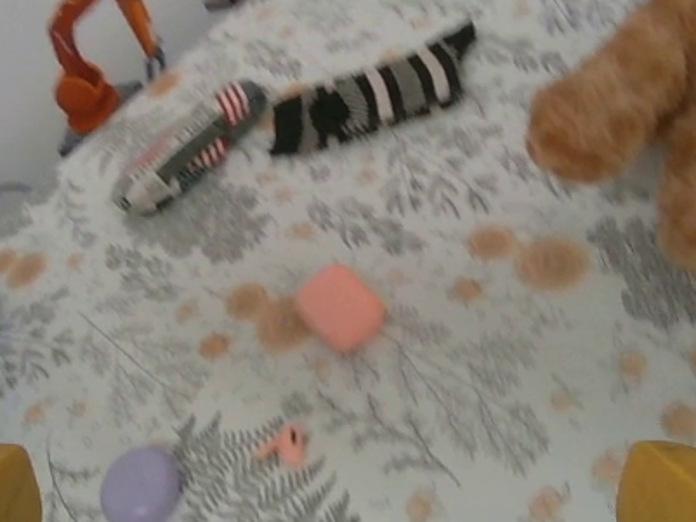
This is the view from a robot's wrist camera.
1. State how much farther from the camera the surface at (115, 349) is than the worktop located at (495, 333).
(A) 3.9 inches
(B) 2.8 inches
A
2. What's the camera's distance to the surface at (285, 514)?
(A) 4.9 inches
(B) 15.1 inches
(C) 10.4 inches
(D) 7.1 inches
B
3. Looking at this photo, is the surface at (356, 404) or the surface at (59, 222) farther from where the picture was taken?
(A) the surface at (356, 404)
(B) the surface at (59, 222)
B
4. How far away does the surface at (164, 274) sit from the point where this was shot?
(A) 7.2 inches
(B) 35.9 inches
(C) 12.3 inches
(D) 21.0 inches
D
5. What distance is the surface at (380, 326) from the camera at?
(A) 17.1 inches
(B) 6.0 inches
(C) 12.1 inches
(D) 8.5 inches
A
6. Estimate how far from the lens the surface at (137, 19) is.
(A) 13.6 inches
(B) 20.2 inches
(C) 29.9 inches
C
